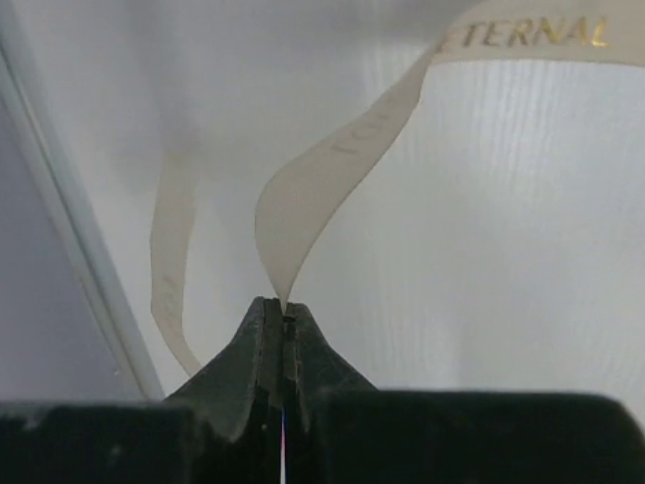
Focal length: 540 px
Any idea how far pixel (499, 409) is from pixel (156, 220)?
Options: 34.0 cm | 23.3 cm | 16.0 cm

23.3 cm

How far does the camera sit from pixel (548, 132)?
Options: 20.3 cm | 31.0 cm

20.3 cm

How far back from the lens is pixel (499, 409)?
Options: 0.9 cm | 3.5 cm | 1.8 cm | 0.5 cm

3.5 cm

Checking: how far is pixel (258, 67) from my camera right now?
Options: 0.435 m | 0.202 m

0.202 m

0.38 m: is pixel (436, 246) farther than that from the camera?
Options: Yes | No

No

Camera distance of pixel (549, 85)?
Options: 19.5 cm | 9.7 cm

19.5 cm

